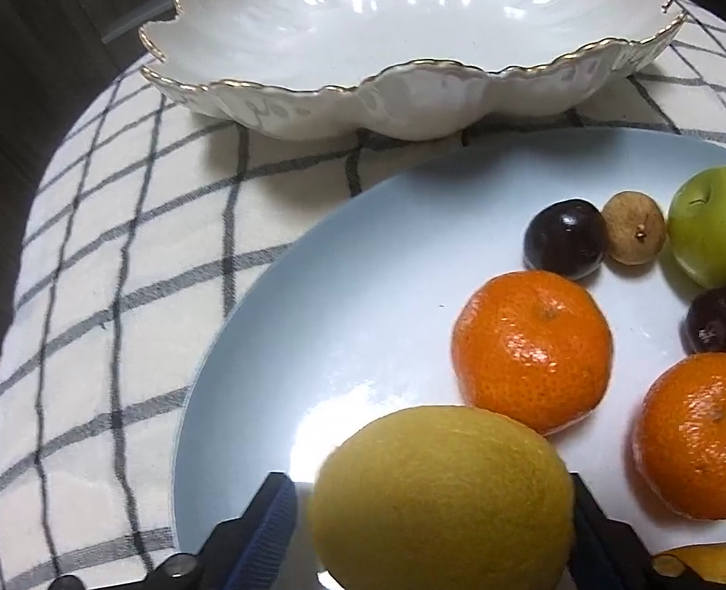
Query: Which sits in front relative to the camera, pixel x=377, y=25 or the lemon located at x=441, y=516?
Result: lemon located at x=441, y=516
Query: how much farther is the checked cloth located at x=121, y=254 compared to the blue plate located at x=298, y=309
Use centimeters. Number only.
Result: 5.9
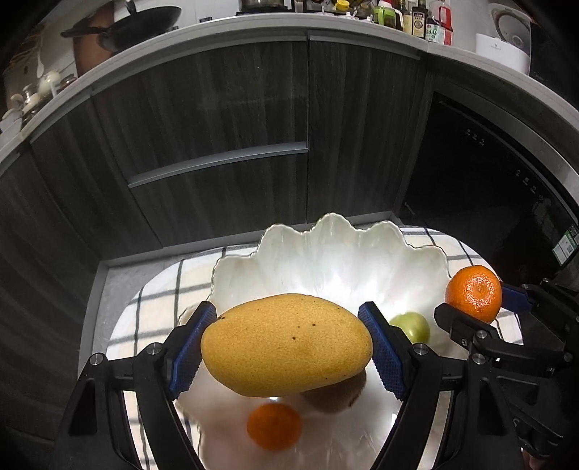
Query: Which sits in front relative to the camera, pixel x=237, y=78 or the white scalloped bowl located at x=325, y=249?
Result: white scalloped bowl located at x=325, y=249
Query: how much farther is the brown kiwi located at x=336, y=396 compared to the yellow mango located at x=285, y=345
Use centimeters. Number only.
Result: 6.5
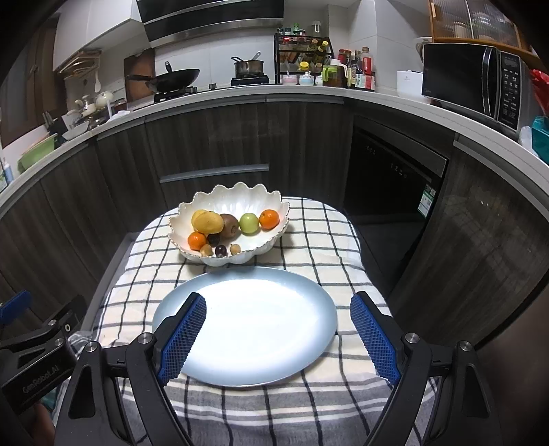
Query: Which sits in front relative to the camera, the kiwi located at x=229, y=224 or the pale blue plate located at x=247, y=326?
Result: pale blue plate
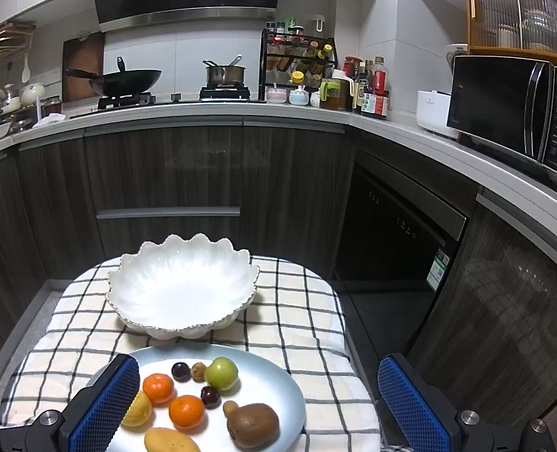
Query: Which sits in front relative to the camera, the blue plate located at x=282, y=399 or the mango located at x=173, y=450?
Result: mango
